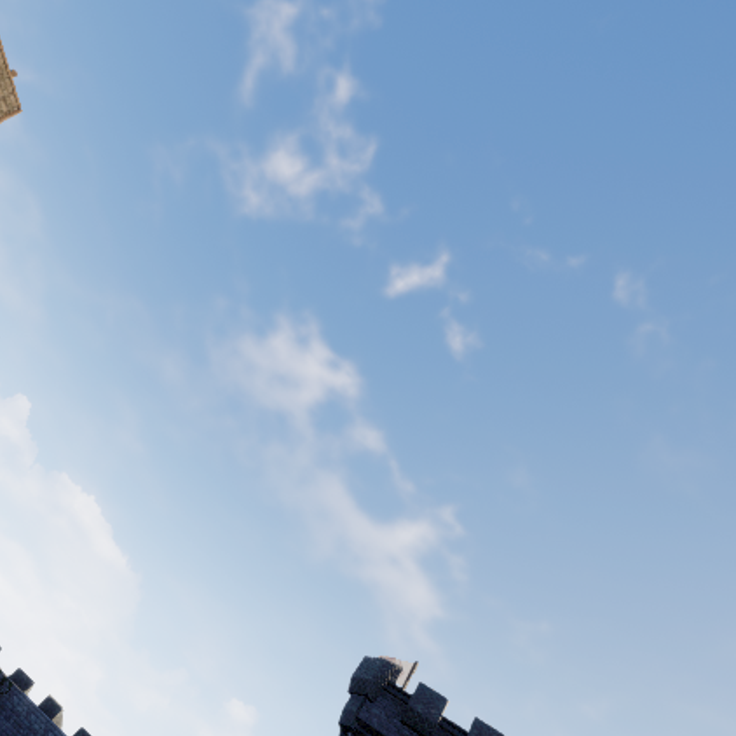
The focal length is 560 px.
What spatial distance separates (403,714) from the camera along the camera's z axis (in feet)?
76.4

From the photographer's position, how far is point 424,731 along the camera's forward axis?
22.8 m

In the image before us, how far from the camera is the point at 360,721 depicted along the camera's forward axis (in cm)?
2317

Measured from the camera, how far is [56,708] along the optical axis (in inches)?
1136

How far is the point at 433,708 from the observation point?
23.4 metres

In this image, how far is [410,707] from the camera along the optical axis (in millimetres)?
23412

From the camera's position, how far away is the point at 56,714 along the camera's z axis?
28.7m

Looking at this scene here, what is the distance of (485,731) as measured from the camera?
22.9 m
